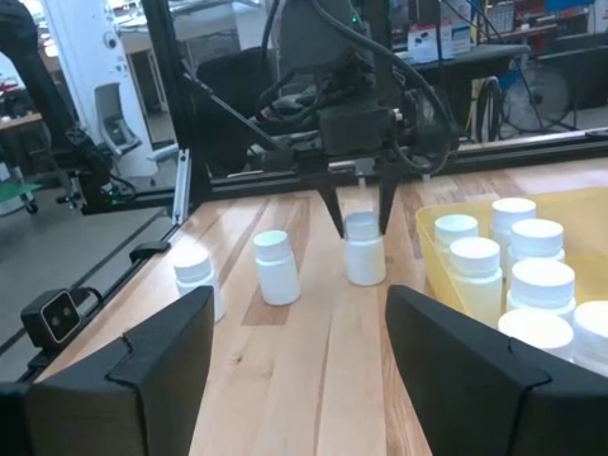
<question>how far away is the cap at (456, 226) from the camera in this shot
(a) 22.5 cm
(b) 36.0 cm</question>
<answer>b</answer>
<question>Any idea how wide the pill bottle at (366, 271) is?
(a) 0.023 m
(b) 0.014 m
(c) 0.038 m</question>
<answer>c</answer>
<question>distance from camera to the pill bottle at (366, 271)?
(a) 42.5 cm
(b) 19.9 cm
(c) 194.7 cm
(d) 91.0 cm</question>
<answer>a</answer>
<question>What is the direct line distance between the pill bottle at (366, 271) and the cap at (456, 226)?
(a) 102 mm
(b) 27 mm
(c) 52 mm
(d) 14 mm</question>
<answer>a</answer>
